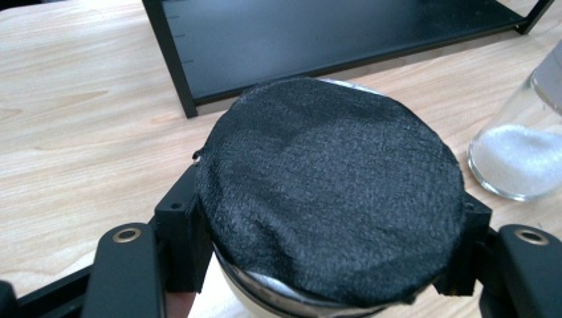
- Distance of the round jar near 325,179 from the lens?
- about 5.5 cm
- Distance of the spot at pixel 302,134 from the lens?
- about 6.0 cm
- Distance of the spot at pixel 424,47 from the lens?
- about 29.3 cm
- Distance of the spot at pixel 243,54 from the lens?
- about 28.3 cm
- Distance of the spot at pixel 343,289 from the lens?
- about 4.4 cm
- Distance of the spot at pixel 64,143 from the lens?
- about 23.3 cm
